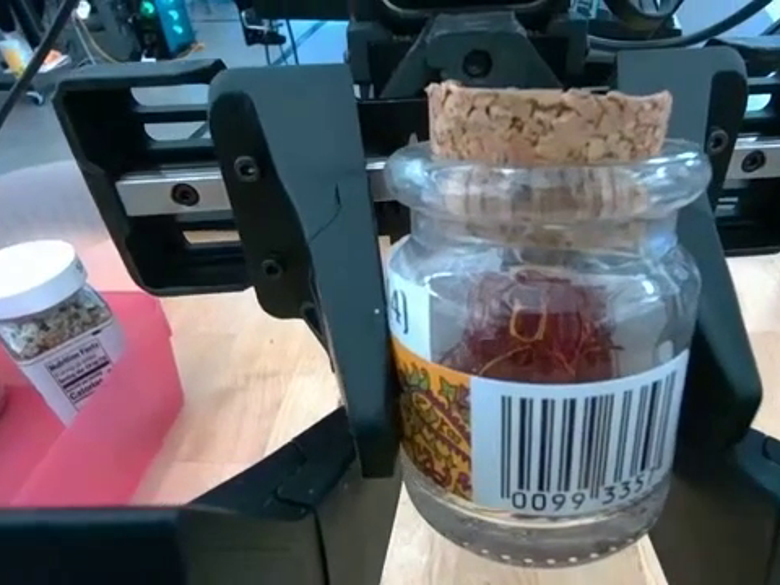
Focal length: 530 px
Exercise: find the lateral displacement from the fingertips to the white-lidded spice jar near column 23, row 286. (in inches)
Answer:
Approximately 7.6 inches to the left.
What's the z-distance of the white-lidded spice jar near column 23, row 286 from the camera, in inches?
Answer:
Depth: 8.6 inches.
